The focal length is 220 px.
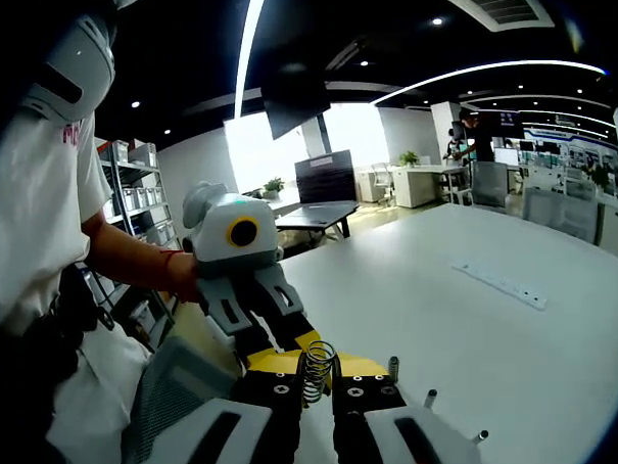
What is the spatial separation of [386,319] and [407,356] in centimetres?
10.4

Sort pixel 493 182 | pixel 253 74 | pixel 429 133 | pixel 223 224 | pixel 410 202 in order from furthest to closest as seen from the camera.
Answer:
1. pixel 429 133
2. pixel 410 202
3. pixel 253 74
4. pixel 493 182
5. pixel 223 224

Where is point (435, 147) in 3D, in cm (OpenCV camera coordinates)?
(356.3, -247.8, 508.0)

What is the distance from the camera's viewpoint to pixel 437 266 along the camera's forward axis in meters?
0.517

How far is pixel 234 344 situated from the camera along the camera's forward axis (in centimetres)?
13.6

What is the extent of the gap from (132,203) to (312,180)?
1855 millimetres

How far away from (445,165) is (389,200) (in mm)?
1447

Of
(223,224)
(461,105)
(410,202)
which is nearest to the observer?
(223,224)

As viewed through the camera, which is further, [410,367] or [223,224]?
[410,367]

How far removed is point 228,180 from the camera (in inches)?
155.09

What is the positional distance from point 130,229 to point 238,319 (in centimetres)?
203.5

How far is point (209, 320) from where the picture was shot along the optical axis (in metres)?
0.144

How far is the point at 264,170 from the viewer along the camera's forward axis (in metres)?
4.154

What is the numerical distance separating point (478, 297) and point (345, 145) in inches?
184.36

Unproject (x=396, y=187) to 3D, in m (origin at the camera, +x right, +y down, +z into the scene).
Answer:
(1.645, -0.859, 3.794)

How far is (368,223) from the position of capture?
339.9 centimetres

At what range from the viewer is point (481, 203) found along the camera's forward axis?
188.8 cm

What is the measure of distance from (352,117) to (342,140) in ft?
2.241

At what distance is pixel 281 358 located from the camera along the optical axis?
0.089 metres

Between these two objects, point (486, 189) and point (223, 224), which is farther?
point (486, 189)

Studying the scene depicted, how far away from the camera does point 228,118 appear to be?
3.730 metres

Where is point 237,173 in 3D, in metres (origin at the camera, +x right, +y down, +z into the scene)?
(-1.404, -1.174, 4.008)

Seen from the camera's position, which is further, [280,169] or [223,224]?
[280,169]
